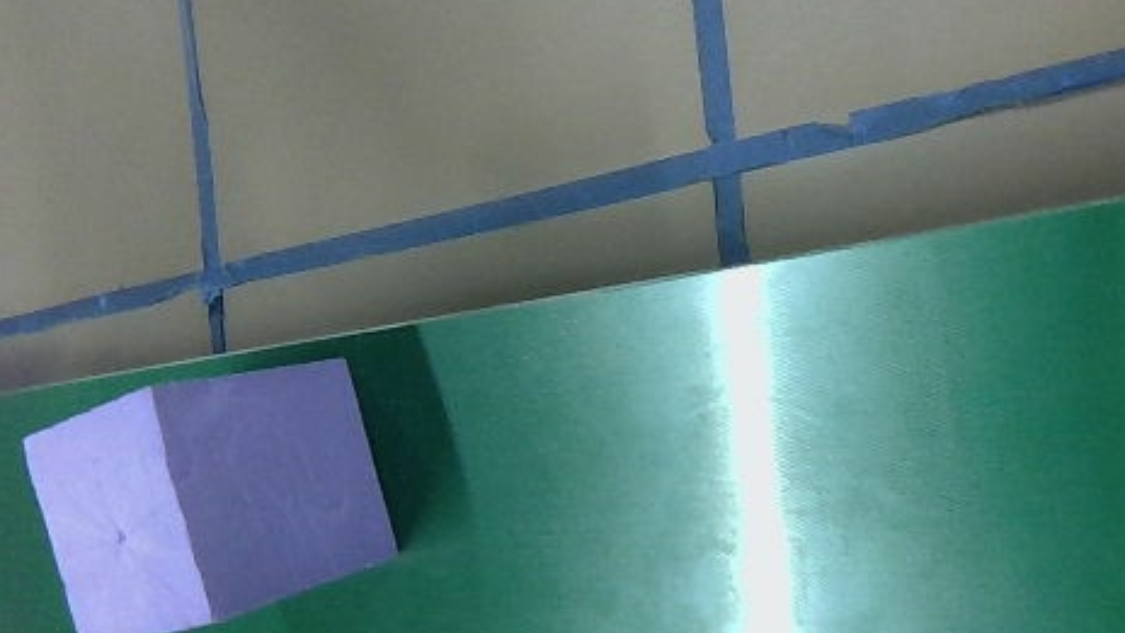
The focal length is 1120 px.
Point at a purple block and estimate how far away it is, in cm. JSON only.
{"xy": [204, 500], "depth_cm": 27.8}
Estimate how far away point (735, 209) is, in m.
0.34
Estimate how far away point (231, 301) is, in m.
0.46
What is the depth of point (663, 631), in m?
0.27
